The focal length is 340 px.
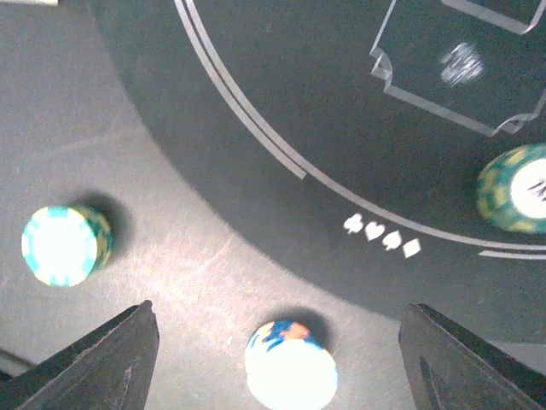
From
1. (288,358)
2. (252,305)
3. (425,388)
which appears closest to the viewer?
(425,388)

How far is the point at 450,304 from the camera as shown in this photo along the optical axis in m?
0.174

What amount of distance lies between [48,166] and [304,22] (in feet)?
0.518

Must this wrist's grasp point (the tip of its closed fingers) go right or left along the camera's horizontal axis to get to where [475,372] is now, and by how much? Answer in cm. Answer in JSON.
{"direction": "right", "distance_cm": 3.5}

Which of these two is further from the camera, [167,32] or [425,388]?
[167,32]

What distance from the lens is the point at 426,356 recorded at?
0.079 meters

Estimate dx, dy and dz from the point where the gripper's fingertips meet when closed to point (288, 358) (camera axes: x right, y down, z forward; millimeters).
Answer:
(7, 41, 67)

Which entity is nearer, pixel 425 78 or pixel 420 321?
pixel 420 321

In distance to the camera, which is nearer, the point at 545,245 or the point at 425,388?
the point at 425,388

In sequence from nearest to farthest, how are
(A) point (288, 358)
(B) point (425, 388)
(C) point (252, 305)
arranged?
1. (B) point (425, 388)
2. (A) point (288, 358)
3. (C) point (252, 305)

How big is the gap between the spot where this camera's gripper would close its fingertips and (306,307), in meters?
0.090

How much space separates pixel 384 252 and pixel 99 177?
158 millimetres

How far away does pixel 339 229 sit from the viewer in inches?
6.86

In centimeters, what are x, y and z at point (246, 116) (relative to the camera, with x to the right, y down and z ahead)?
(-1.2, -4.6, 17.2)

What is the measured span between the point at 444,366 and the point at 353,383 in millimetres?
129

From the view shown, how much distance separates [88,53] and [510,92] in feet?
0.714

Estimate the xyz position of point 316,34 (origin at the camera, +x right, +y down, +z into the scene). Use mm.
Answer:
(23, -86, 166)

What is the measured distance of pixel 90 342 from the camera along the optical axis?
6.8cm

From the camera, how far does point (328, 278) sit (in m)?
0.177

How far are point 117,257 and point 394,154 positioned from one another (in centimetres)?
15.9

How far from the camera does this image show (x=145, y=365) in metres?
0.087

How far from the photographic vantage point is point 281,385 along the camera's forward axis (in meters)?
0.163

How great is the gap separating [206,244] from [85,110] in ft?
0.320

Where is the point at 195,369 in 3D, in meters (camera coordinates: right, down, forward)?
(-0.042, 0.093, 0.189)

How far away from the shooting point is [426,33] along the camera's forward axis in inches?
6.41

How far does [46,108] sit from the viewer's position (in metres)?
0.181

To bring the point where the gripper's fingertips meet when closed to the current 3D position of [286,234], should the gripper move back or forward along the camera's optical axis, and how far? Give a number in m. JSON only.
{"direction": "forward", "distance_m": 0.081}
